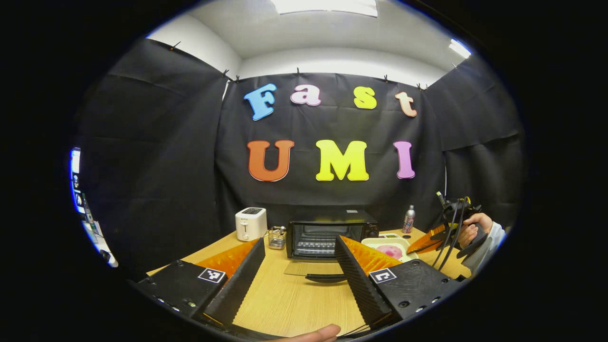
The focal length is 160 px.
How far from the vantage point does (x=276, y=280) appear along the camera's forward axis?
1.117 feet

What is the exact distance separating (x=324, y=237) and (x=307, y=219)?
18.1 cm

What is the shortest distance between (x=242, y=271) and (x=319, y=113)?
39.63 inches

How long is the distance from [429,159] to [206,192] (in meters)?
1.457

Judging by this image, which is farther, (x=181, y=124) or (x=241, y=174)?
(x=241, y=174)

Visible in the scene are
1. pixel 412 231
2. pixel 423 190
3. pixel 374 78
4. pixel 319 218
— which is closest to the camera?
pixel 319 218

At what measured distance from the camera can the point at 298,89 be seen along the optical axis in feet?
3.111

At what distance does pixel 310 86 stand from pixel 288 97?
0.639 feet

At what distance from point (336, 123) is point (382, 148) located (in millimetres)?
349

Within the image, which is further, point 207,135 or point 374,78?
point 374,78

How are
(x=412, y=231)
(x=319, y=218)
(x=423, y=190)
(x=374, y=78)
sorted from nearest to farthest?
(x=319, y=218) → (x=412, y=231) → (x=423, y=190) → (x=374, y=78)

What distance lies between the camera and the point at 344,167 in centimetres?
84.9

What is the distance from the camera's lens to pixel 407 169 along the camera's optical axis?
78.9 cm

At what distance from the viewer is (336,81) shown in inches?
36.51

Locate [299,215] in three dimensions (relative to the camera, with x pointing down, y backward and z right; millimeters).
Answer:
(172, -539, -10)

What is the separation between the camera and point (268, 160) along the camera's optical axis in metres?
0.884

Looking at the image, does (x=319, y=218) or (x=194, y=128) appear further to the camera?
(x=194, y=128)

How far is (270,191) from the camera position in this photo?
856mm

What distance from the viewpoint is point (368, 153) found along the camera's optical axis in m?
0.854

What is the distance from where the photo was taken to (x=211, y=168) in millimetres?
810

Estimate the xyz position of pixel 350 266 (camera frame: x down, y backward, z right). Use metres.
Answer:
(0.080, -0.092, 0.037)

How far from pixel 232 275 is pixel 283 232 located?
21.78 inches

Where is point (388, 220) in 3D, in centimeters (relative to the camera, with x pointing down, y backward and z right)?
(32.5, -79.5, 53.5)
